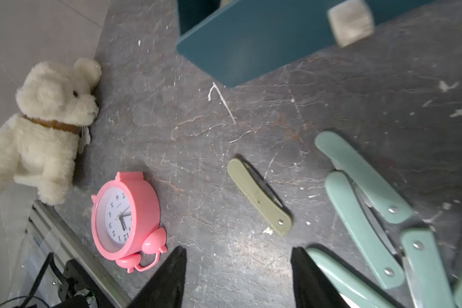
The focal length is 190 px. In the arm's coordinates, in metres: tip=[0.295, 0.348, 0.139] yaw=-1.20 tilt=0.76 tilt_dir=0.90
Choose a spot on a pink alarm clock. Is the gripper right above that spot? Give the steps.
Pink alarm clock: at (127, 232)
Spot straight below the gripper: (291, 217)
Error right in the picture ≈ -0.231 m
Error up in the picture ≈ -0.034 m
Picture right, in the arm's axes = (cos(yaw), sin(yaw)) = (cos(-1.20), sin(-1.20)) = (0.362, -0.932)
Picture up, in the arm's axes = (-sin(yaw), cos(yaw)) = (0.932, 0.362)
Move = error right · picture right + error up · picture up = -0.231 · (0.362, -0.932) + (-0.034) · (0.932, 0.362) = (-0.115, 0.203) m
Target = tip + move = (0.295, 0.348) + (-0.115, 0.203) = (0.180, 0.551) m
Distance to move = √((-0.115)² + 0.203²) = 0.233 m
Lined up (within 0.02 m)? 0.233 ≥ 0.02, so no
